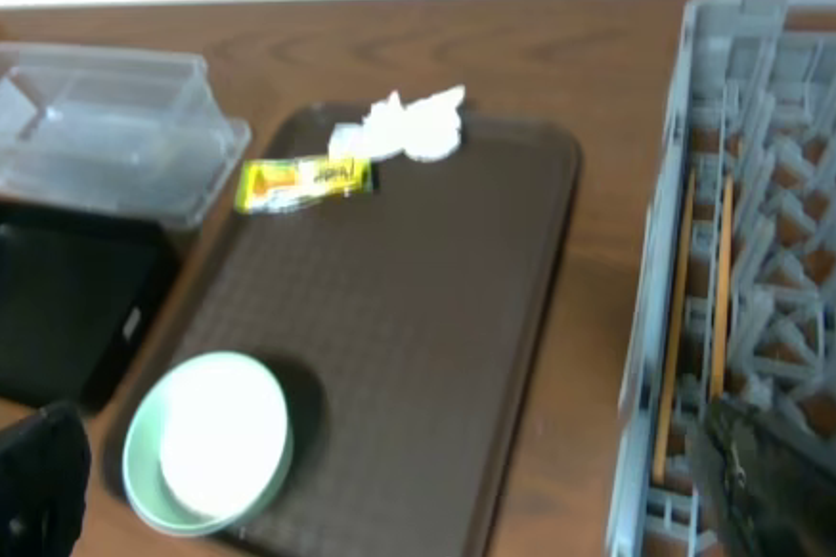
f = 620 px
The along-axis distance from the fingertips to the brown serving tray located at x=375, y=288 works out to 0.37 metres.
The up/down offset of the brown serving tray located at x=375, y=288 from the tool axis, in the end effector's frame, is 0.19 metres down.
